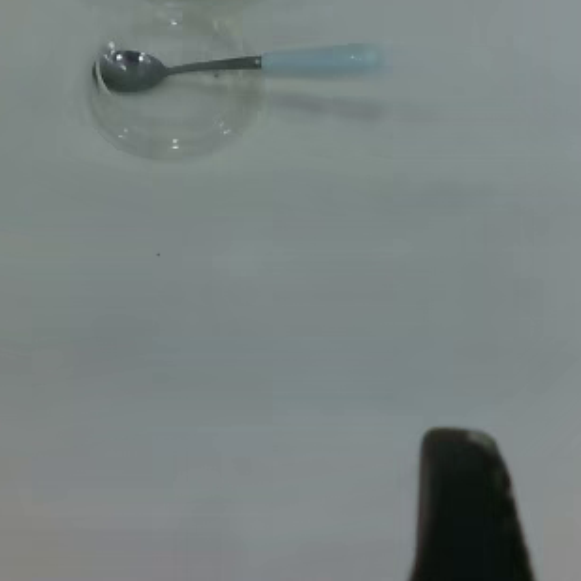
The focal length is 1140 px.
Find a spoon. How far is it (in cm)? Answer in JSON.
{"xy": [128, 72], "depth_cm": 58.0}
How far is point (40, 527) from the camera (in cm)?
46.5
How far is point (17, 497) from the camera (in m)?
0.472
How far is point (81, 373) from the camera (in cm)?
50.0
